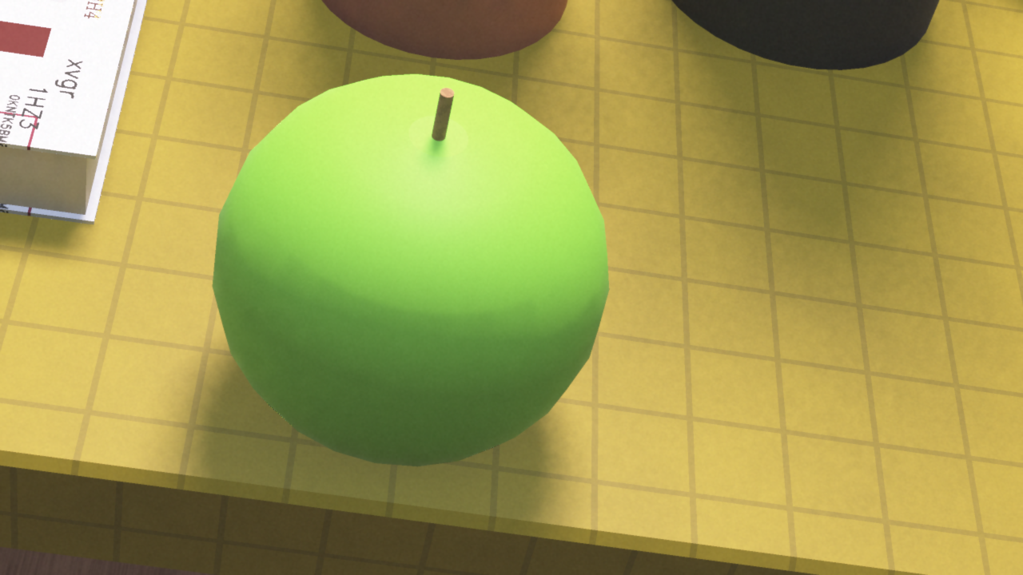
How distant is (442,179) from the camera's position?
0.332m

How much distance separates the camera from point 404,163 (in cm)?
33.3

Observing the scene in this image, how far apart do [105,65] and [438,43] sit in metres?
0.084

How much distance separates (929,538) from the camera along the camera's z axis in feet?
1.260

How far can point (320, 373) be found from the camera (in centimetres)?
33.4

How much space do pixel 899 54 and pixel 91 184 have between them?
207 millimetres

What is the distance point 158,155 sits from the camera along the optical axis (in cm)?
42.0

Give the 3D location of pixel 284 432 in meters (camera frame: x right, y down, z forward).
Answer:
(-0.044, 0.028, 0.374)

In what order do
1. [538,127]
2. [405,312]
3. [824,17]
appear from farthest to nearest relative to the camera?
1. [824,17]
2. [538,127]
3. [405,312]

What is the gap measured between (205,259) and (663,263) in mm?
99

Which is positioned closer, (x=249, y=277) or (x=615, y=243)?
(x=249, y=277)

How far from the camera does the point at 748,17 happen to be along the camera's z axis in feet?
1.555

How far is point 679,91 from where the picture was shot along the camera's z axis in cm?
46.6

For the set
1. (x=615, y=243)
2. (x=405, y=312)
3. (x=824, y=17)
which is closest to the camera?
(x=405, y=312)

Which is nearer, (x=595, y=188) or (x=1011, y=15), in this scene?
(x=595, y=188)

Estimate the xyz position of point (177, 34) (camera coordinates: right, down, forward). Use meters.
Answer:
(-0.077, -0.058, 0.448)

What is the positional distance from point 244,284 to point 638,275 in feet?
0.360

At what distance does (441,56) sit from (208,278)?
0.092 meters

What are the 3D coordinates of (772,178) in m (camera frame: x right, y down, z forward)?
(0.060, -0.025, 0.450)

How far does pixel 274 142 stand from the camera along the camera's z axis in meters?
0.347

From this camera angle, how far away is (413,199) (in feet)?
1.080

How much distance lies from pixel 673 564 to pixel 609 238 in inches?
3.27
